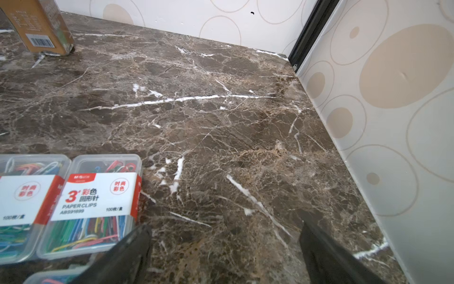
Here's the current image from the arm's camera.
Please say distance from gripper finger tip until the box seen at (55, 38). In mm, please. about 306 mm
